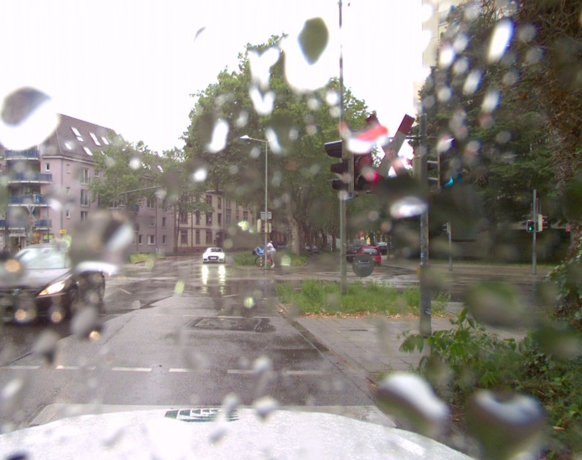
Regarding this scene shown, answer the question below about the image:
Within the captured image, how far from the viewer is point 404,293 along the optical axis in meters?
10.9

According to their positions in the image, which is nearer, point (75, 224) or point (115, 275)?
point (115, 275)

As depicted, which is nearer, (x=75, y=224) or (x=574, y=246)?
(x=574, y=246)

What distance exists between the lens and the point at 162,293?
39.3ft

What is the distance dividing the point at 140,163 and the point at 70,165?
9.08 m

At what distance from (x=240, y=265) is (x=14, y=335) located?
24.7 m

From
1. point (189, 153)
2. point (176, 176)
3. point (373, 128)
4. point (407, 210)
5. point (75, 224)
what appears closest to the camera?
point (373, 128)

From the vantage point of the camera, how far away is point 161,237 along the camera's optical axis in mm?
67237

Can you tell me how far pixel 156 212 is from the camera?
66.3 metres

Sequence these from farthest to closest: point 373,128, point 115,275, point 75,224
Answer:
1. point 75,224
2. point 115,275
3. point 373,128

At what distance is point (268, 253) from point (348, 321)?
22298 millimetres

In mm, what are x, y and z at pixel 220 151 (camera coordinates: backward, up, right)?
(-34502, 6056, -5754)

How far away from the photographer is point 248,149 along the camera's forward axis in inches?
1355

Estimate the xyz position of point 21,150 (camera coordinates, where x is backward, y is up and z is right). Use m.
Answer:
(-47.03, 9.38, -31.66)

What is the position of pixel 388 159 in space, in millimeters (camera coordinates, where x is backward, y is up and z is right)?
(-7545, 1092, 1424)

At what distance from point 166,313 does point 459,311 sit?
604 cm

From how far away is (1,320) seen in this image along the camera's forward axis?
732 centimetres

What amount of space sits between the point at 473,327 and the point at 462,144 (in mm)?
3331

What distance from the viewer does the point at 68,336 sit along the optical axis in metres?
6.48

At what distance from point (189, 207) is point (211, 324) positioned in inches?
2170

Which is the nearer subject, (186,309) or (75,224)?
(186,309)

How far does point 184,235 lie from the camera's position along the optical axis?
244 feet

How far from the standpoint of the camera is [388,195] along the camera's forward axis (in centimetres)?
754
